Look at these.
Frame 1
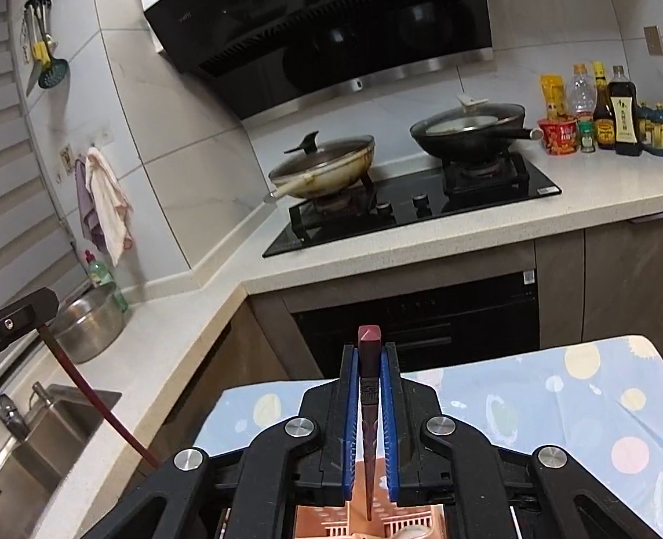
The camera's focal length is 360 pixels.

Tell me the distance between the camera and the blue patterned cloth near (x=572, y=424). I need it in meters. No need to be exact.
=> Looks like 0.31 m.
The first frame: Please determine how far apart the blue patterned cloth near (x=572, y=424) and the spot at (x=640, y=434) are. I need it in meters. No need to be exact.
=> Roughly 0.09 m in a straight line.
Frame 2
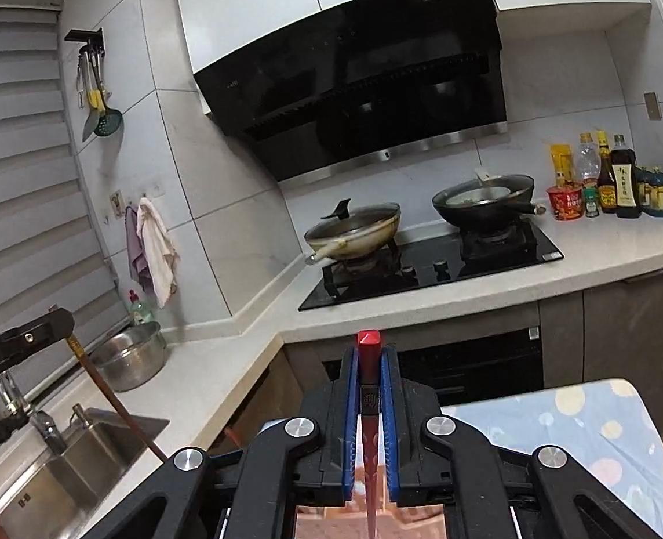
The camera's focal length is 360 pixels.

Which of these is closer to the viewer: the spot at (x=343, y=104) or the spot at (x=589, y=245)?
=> Going with the spot at (x=589, y=245).
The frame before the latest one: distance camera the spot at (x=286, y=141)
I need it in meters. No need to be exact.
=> Its depth is about 1.27 m.
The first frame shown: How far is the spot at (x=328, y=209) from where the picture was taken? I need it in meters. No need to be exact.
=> It's roughly 1.02 m from the lens.
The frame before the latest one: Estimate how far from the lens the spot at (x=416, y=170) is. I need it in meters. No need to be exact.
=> Close to 1.18 m.
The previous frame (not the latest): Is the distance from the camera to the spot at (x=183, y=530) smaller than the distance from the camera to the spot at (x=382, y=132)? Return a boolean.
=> true
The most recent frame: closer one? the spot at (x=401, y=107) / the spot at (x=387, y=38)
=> The spot at (x=387, y=38) is closest.
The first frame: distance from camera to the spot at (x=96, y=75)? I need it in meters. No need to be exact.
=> Depth: 0.68 m.
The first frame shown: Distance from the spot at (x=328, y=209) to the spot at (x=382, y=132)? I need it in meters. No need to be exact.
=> The distance is about 0.38 m.
